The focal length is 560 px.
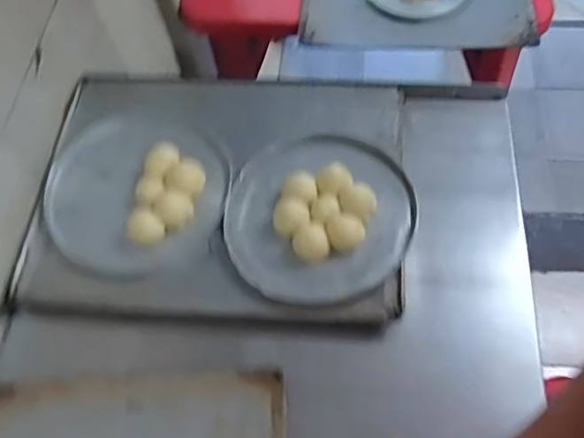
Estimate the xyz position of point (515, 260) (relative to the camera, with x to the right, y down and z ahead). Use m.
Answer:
(0.264, 0.048, 0.644)

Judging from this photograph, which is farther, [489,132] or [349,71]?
[349,71]

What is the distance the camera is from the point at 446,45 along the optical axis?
40.50 inches

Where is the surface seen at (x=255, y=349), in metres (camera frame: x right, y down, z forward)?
(-0.041, 0.148, 0.637)

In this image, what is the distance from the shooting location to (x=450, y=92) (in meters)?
0.786

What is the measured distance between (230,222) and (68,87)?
0.348 meters

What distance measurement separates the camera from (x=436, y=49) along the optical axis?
103.0 centimetres

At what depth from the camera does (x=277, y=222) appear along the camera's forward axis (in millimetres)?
669

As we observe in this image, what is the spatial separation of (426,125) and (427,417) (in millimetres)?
385

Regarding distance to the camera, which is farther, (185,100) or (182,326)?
(185,100)

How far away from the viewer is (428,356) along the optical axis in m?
0.618

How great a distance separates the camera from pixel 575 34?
189.5 centimetres

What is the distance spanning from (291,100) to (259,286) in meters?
0.263

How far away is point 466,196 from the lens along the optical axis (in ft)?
2.295

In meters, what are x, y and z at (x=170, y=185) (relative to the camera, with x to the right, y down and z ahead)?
(-0.149, -0.042, 0.695)

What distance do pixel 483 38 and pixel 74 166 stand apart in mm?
751

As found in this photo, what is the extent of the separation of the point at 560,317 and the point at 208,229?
3.838 ft

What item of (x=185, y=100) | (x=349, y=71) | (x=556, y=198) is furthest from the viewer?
(x=556, y=198)

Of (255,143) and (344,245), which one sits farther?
(255,143)

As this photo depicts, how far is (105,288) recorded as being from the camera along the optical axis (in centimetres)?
66.3

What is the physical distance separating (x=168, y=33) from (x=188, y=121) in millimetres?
477

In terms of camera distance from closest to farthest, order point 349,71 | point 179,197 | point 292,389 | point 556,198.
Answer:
point 292,389
point 179,197
point 349,71
point 556,198

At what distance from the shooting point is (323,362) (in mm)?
624
